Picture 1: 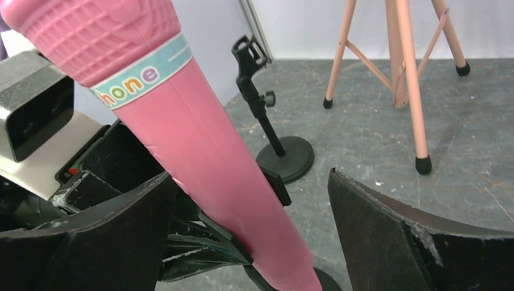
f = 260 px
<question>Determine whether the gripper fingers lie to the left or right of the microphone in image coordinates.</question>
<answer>right</answer>
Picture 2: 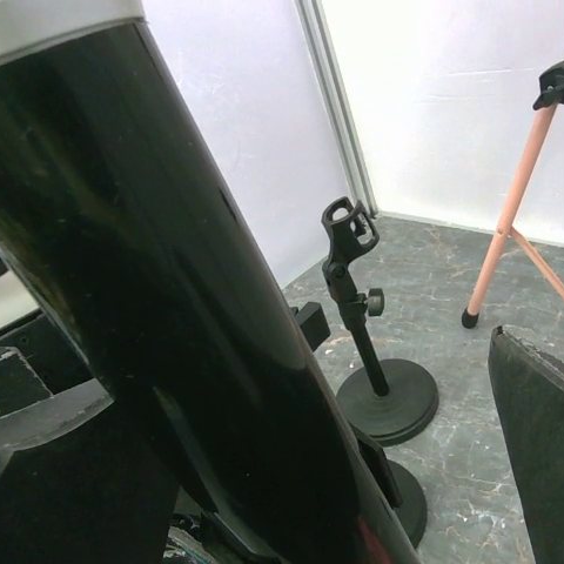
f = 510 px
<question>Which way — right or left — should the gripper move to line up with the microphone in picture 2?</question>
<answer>left</answer>
